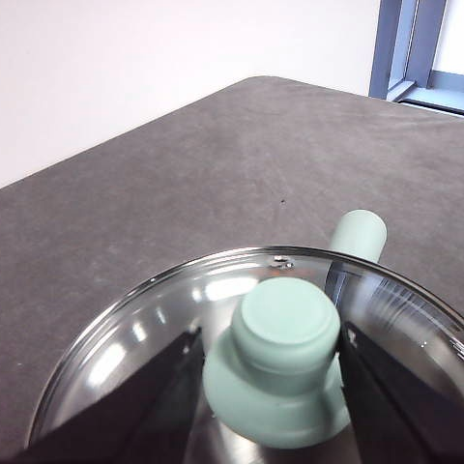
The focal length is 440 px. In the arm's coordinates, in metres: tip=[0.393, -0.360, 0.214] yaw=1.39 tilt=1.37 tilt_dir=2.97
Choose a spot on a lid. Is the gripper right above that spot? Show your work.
Lid: at (413, 324)
Where the gripper would land: (274, 338)
Gap right in the picture ≈ 0.053 m
Gap up in the picture ≈ 0.038 m
Picture right, in the arm's axes = (cos(yaw), sin(yaw)) = (cos(1.39), sin(1.39)) = (0.180, 0.984)
Picture up, in the arm's axes = (-sin(yaw), cos(yaw)) = (-0.984, 0.180)
Move = gap right · picture right + gap up · picture up = 0.053 · (0.180, 0.984) + 0.038 · (-0.984, 0.180) = (-0.028, 0.059) m
New position = tip + move = (0.393, -0.360) + (-0.028, 0.059) = (0.365, -0.301) m
Distance to move = √((-0.028)² + 0.059²) = 0.065 m
Lined up (within 0.02 m)? 0.065 ≥ 0.02, so no
